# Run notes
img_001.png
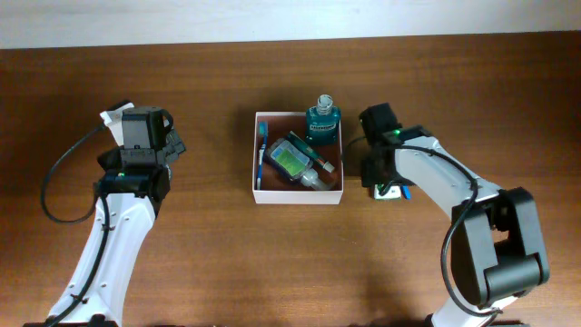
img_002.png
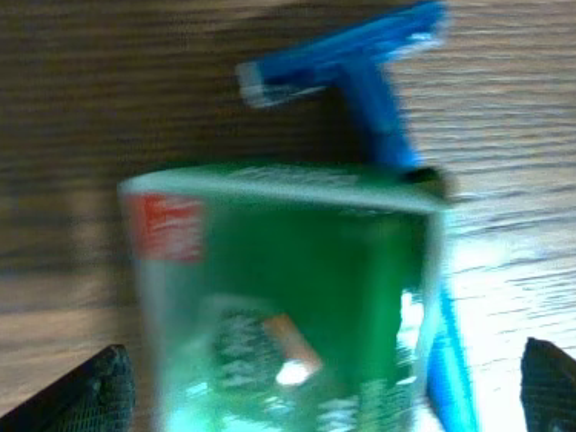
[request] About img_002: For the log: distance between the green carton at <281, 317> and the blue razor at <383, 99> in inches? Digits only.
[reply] 2
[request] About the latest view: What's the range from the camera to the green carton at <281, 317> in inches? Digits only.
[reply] 3
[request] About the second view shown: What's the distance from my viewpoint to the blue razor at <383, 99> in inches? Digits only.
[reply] 4
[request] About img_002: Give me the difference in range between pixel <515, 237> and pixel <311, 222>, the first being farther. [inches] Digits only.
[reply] 2
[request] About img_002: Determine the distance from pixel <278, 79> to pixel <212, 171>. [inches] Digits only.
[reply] 1
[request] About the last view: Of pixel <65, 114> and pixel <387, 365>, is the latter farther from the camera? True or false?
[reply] False.
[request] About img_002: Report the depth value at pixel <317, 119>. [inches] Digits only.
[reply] 4
